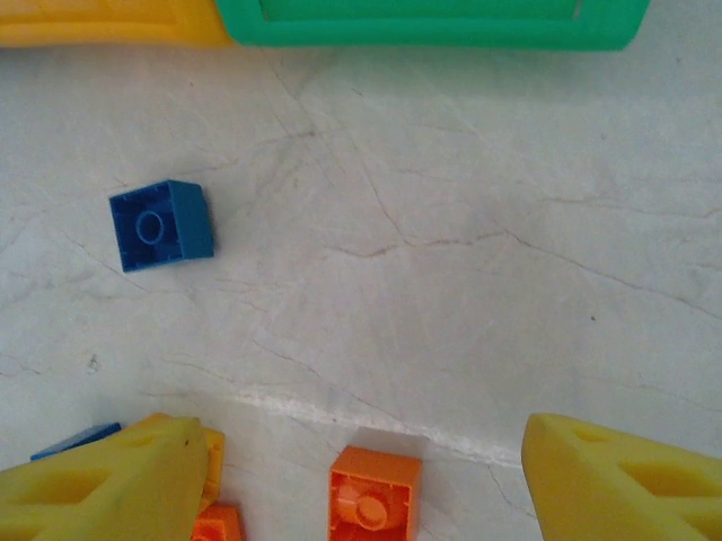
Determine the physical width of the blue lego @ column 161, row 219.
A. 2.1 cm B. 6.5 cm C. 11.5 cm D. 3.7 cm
D
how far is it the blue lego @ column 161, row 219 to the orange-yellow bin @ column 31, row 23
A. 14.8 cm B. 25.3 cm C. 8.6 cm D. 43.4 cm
C
